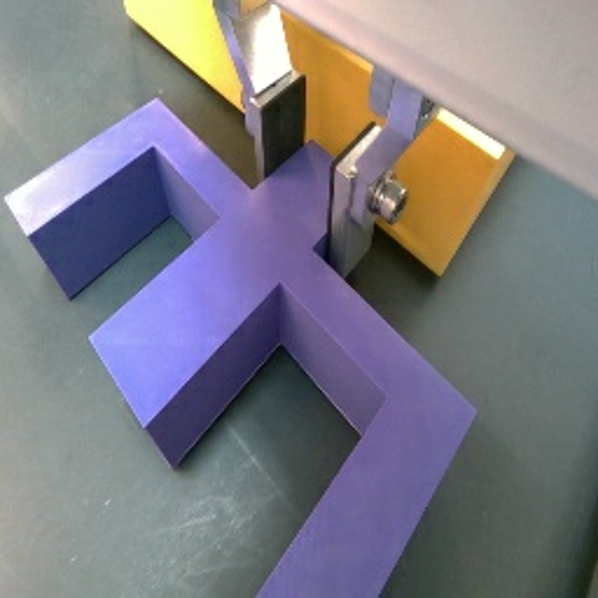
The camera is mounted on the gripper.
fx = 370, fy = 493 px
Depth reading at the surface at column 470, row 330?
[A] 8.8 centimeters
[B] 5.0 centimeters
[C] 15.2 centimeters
C

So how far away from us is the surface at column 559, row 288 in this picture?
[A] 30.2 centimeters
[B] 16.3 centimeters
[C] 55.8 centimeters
B

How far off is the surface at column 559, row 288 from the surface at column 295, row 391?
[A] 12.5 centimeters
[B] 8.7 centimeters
A

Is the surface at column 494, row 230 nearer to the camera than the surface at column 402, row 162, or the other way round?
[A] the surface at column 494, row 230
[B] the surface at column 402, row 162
B

